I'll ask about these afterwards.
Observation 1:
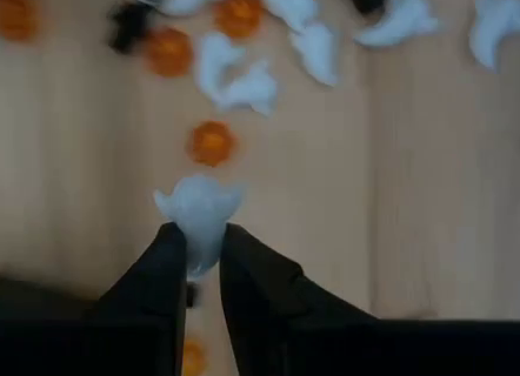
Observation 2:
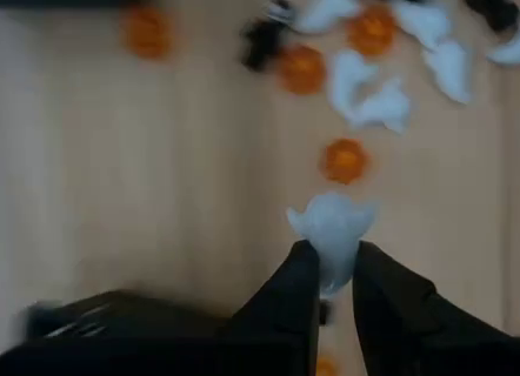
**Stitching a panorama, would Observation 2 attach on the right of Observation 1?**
no

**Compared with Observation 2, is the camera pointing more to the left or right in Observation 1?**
right

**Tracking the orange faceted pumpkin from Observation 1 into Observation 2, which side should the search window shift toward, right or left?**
right

